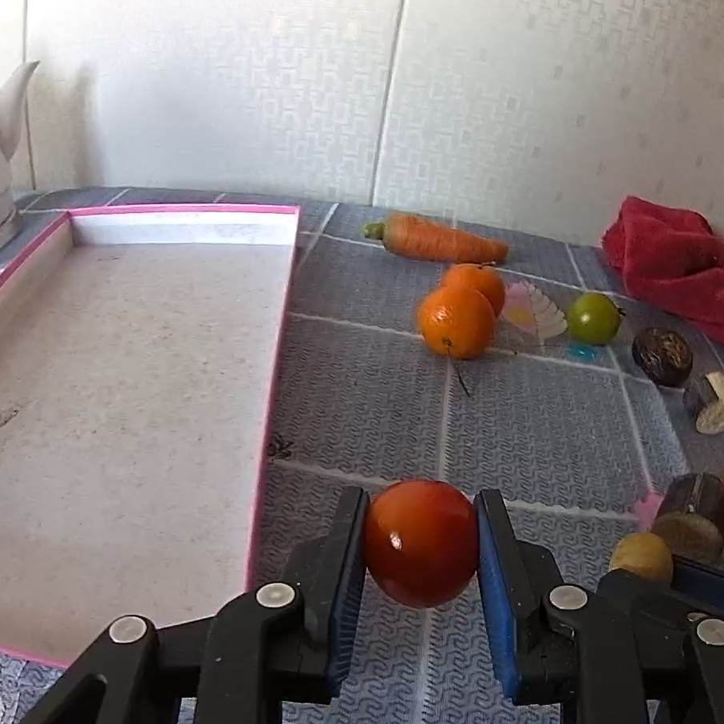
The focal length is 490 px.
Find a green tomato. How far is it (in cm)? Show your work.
Pixel: (592, 318)
Endpoints: (593, 292), (593, 344)
Apparent size = 344 - 292 = 52 px
True size ≈ 3.2 cm
Distance = focal length × true size / apparent size = 490 × 3.2 / 52 = 30.2 cm
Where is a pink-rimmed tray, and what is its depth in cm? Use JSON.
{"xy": [65, 473], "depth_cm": 16.4}
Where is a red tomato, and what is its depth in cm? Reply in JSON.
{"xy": [420, 528], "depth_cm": 10.0}
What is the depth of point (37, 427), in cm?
17.7
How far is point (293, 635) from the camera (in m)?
0.070
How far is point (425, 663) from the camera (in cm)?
14.1
